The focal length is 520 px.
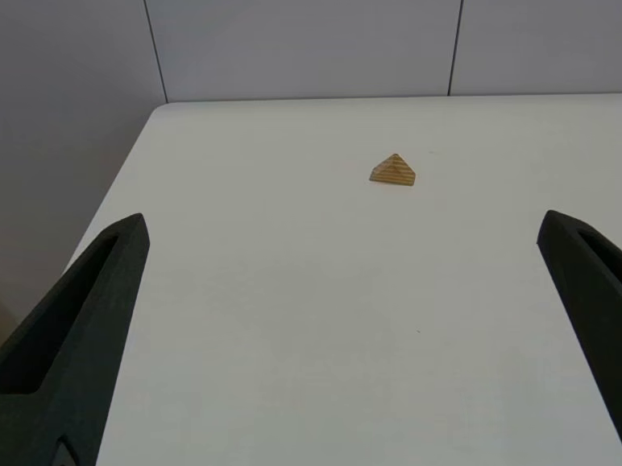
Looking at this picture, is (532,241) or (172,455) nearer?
(172,455)

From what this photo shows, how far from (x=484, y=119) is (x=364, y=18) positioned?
0.203m

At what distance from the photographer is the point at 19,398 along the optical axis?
2.81 inches

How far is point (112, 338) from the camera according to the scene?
0.314 feet

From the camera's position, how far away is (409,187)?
56.5 cm

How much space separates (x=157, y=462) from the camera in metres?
0.329

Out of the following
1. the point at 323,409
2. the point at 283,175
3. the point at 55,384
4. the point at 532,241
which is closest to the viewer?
the point at 55,384

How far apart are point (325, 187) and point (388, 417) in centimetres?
28.1

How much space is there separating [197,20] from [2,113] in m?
0.344

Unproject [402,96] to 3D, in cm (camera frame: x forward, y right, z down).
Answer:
(73.9, 12.9, -19.1)

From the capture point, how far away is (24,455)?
64 millimetres

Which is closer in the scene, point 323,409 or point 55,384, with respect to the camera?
point 55,384

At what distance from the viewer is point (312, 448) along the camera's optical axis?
333mm

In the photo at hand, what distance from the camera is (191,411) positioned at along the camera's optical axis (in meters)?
0.357

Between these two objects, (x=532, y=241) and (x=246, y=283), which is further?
(x=532, y=241)

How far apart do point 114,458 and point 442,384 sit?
0.752 ft

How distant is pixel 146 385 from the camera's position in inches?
14.74

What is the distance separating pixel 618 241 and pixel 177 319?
408 millimetres

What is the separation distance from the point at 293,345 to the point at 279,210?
177 mm

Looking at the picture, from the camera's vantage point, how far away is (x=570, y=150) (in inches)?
24.18

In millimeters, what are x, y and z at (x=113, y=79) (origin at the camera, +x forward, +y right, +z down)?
(736, -278, -216)

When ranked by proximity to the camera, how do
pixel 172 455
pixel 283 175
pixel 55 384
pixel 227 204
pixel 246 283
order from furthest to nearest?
pixel 283 175 → pixel 227 204 → pixel 246 283 → pixel 172 455 → pixel 55 384

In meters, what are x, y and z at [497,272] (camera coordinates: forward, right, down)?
(0.458, 0.165, 0.035)
